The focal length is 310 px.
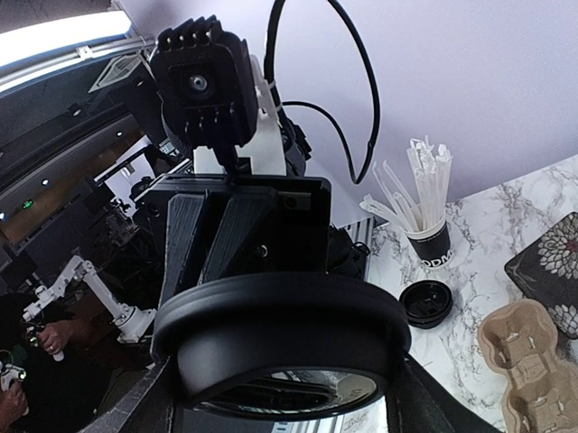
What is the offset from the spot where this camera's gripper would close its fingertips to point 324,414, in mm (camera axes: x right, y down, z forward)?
(16, 30, 14)

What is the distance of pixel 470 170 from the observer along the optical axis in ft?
2.158

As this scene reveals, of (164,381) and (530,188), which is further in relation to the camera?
(530,188)

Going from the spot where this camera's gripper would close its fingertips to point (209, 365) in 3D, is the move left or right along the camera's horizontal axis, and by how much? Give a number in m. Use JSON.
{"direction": "left", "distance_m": 0.019}

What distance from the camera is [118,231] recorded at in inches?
120.29

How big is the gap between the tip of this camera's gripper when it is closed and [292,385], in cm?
0.7

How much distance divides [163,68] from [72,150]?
5057 millimetres

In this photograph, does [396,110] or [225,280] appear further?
[396,110]

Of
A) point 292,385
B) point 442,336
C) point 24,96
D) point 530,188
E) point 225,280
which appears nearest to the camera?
point 225,280

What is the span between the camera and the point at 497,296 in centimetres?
40.7

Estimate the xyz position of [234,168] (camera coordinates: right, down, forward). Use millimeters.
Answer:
(-24, -24, 159)

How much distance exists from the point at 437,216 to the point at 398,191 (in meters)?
0.096

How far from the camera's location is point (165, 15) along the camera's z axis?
64.7 cm

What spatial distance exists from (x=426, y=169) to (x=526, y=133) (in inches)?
15.59

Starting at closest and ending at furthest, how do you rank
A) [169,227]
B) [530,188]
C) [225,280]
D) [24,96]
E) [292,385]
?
[225,280]
[292,385]
[169,227]
[530,188]
[24,96]

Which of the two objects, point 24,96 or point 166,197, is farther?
point 24,96

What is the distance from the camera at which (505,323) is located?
1.104 ft

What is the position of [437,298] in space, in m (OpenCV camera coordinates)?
(0.260, 0.139, 0.462)

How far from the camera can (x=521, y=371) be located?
262mm

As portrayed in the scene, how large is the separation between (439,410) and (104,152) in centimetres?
524.7

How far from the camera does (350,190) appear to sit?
0.799m

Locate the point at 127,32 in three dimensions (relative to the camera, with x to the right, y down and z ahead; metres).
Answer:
(-0.364, -0.432, 0.587)

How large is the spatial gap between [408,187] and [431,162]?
0.313 meters

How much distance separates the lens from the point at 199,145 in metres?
0.131

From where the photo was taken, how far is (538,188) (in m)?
0.512

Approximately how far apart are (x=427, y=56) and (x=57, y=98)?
13.755 feet

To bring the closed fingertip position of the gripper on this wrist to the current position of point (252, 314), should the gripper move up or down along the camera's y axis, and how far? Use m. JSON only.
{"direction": "up", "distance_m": 0.029}
